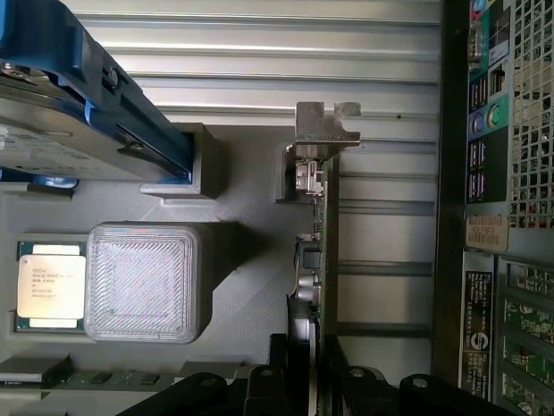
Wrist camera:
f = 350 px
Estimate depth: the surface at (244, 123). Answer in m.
0.232 m
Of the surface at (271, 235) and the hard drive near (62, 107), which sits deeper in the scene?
The surface at (271, 235)
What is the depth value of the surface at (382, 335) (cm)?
22.5 cm
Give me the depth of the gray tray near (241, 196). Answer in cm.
22.5 cm
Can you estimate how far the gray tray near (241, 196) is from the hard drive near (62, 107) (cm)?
13.8 cm
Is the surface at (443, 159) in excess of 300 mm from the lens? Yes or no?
No
